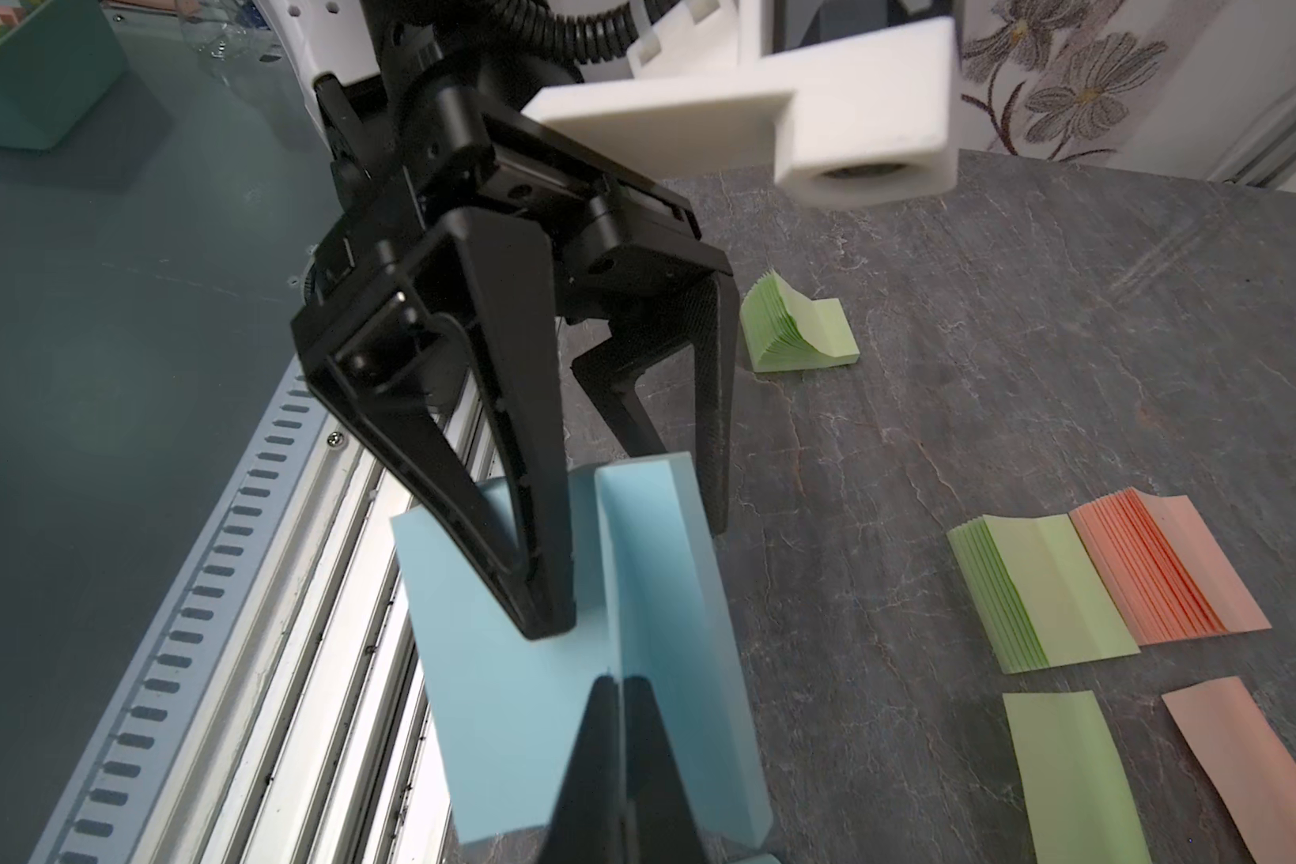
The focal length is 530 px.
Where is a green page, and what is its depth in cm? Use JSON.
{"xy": [1084, 819], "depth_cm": 26.9}
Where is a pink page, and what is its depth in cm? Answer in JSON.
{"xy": [1231, 760], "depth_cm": 28.4}
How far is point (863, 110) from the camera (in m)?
0.092
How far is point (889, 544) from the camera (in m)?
0.336
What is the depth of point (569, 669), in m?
0.125
